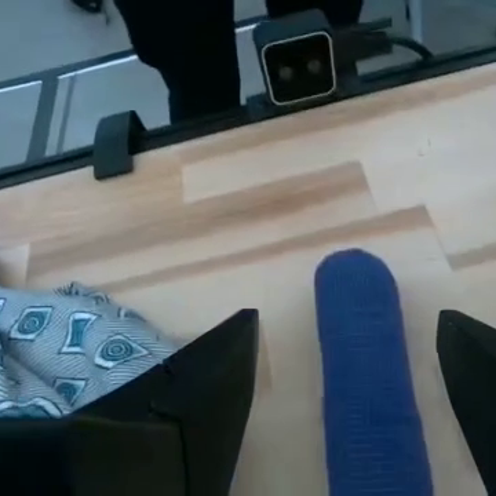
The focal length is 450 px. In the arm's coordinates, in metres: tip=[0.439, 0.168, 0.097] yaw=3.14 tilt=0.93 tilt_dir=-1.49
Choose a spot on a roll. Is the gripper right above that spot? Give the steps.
Roll: pixel (368, 372)
Going straight down, the gripper lands at: (354, 399)
Gap right in the picture ≈ 0.006 m
Gap up in the picture ≈ 0.010 m
Picture right, in the arm's axes = (cos(yaw), sin(yaw)) = (cos(3.14), sin(3.14)) = (-1.000, 0.002)
Picture up, in the arm's axes = (-sin(yaw), cos(yaw)) = (-0.002, -1.000)
Move = gap right × picture right + gap up × picture up = 0.006 × (-1.000, 0.002) + 0.010 × (-0.002, -1.000) = (-0.006, -0.010) m
New position = tip + move = (0.439, 0.168) + (-0.006, -0.010) = (0.433, 0.158) m
Distance to move = √((-0.006)² + (-0.010)²) = 0.012 m
Lined up (within 0.02 m)? 0.012 < 0.02, so yes
